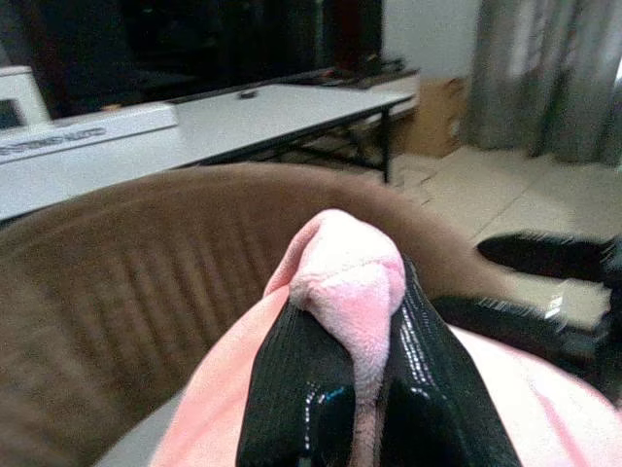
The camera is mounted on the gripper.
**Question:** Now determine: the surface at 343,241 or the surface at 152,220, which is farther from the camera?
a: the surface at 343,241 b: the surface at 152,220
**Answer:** b

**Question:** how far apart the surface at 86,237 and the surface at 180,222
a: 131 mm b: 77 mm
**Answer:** a

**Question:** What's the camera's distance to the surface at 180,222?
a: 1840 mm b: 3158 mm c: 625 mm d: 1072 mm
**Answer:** c

